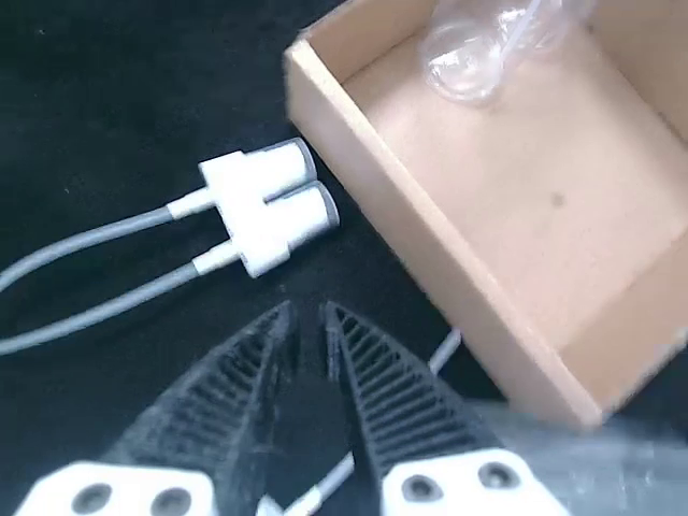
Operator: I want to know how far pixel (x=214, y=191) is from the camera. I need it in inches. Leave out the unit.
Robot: 7.5
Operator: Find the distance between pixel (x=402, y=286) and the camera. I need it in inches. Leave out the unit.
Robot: 8.1
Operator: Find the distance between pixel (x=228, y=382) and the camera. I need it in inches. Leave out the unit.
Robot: 4.0
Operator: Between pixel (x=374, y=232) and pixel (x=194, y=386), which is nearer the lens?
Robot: pixel (x=194, y=386)
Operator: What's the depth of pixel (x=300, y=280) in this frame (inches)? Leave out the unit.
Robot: 7.9
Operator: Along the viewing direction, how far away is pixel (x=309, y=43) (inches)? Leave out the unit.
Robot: 6.5
